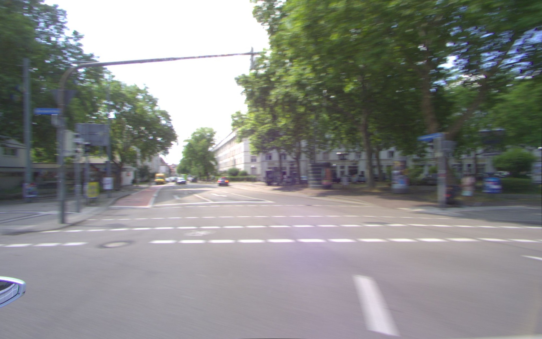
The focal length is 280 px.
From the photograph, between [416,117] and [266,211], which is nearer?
[266,211]

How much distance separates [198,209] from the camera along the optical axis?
13574mm

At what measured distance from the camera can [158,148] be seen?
53.3m

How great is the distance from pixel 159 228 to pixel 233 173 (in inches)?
2508

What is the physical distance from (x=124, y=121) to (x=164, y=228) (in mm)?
41715

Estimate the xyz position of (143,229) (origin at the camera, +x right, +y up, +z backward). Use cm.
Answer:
(-389, -159, -840)

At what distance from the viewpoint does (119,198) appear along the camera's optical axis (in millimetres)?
20911

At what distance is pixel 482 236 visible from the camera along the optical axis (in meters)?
6.92

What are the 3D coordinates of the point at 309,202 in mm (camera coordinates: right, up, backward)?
(2439, -1672, -17557)

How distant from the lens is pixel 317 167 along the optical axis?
29590mm

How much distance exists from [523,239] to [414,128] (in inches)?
772

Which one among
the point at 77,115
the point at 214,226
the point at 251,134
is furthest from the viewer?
the point at 251,134

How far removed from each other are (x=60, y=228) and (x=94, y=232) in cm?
195

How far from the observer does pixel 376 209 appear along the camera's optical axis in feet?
44.4

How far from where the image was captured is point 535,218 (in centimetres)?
969

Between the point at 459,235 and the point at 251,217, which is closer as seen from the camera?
the point at 459,235

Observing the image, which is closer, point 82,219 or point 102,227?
point 102,227

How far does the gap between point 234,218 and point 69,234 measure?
5.01m

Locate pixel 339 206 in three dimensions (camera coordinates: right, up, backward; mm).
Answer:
(3591, -1629, -14634)

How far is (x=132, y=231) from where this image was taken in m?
8.19

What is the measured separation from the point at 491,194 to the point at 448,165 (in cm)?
268

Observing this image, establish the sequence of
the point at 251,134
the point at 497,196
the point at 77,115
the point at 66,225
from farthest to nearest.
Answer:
the point at 251,134, the point at 77,115, the point at 497,196, the point at 66,225

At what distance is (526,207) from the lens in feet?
41.0
